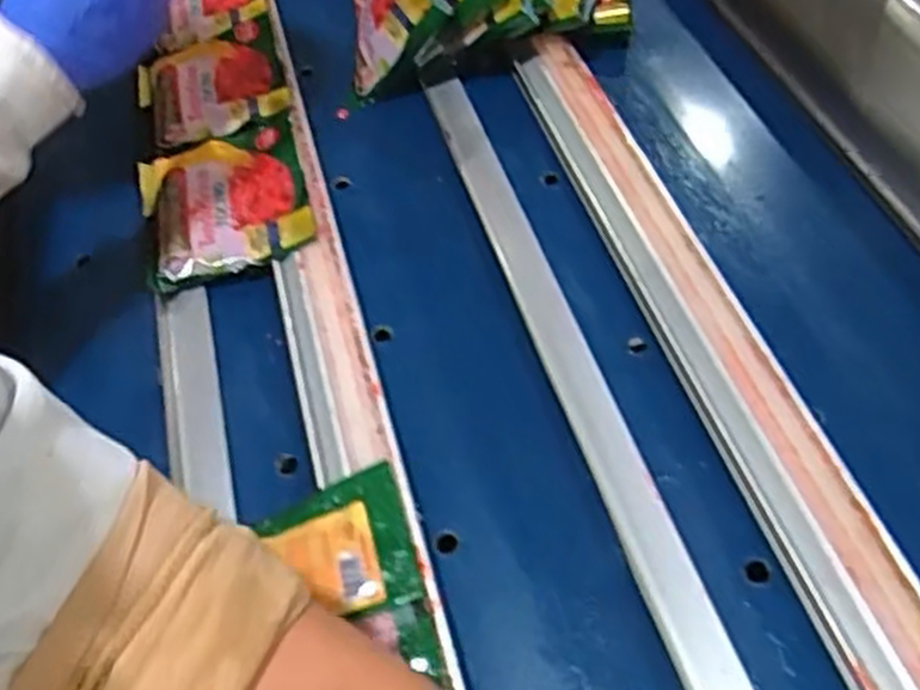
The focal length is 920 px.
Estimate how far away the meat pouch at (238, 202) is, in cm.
72.9
